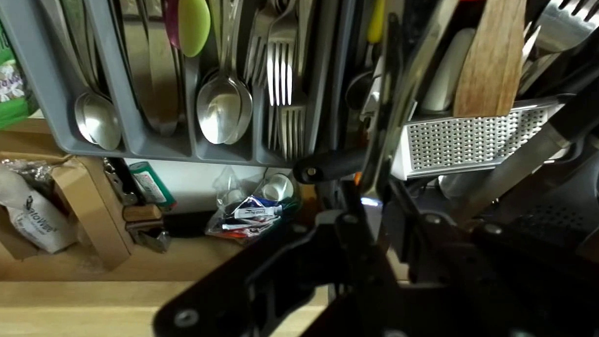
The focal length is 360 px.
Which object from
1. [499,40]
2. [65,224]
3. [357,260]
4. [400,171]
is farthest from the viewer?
[65,224]

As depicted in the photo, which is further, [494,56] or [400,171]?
[400,171]

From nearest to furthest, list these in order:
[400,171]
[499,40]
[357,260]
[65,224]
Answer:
[357,260]
[499,40]
[400,171]
[65,224]

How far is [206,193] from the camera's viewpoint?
43.9cm

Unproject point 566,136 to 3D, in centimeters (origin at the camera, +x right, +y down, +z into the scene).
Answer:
(23.0, -2.7, 30.6)

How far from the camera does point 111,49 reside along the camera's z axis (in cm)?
28.2

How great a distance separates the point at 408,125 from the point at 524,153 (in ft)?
0.355

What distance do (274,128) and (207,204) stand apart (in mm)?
158

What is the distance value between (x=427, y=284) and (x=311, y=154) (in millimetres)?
265

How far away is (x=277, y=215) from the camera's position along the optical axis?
0.422 meters

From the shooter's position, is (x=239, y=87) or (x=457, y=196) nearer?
(x=239, y=87)

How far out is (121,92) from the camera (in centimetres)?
30.6

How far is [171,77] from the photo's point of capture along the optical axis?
30.9 centimetres

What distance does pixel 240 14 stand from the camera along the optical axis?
11.08 inches

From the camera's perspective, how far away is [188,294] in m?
0.090

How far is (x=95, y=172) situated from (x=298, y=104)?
229 millimetres

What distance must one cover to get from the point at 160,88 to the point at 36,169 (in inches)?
6.93

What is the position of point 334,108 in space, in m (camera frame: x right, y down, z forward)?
(0.032, -0.054, 0.323)

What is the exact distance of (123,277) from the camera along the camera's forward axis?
42.3cm

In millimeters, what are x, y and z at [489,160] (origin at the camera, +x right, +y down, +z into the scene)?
(186, -8, 349)

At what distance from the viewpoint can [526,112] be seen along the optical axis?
12.78 inches

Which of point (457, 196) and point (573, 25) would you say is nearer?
point (573, 25)

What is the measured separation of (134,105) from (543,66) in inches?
14.26
